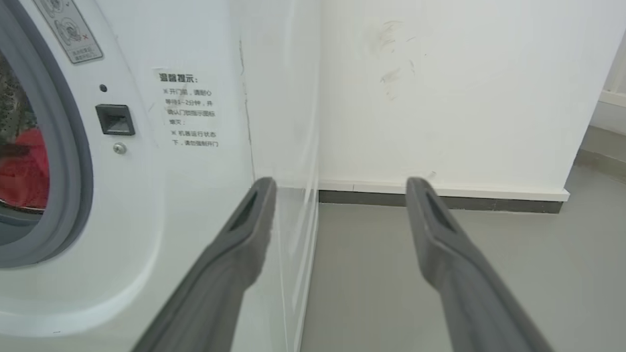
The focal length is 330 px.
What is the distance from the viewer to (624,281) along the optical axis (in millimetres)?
675

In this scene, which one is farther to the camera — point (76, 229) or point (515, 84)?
point (515, 84)

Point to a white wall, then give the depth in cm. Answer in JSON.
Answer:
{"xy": [477, 51], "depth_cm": 70.8}

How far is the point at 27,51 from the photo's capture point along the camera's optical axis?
0.714 feet

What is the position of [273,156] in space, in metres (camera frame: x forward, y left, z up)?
(0.281, 0.033, 0.017)

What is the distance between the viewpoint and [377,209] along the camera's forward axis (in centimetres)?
92.9

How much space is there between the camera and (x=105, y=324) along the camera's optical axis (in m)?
0.336

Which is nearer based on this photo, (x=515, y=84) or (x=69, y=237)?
(x=69, y=237)

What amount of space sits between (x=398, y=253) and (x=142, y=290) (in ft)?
1.966

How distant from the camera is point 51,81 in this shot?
0.745 ft

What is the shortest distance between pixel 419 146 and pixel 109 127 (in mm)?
730

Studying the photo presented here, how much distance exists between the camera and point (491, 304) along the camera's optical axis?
0.066 meters

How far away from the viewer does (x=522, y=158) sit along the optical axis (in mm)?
815

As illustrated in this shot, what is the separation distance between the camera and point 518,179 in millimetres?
843

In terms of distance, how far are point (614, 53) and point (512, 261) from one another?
0.521 m

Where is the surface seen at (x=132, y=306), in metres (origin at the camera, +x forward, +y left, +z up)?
(0.314, 0.166, -0.120)

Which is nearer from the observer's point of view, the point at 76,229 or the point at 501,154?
the point at 76,229

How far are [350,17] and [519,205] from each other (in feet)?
2.207
